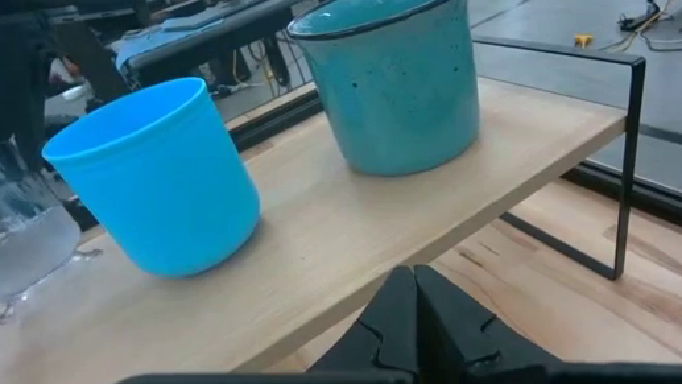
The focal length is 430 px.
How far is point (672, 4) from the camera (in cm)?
268.0
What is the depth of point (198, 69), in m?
1.047
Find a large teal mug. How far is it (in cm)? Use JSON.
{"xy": [383, 38], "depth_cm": 21.4}
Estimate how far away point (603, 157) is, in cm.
43.4
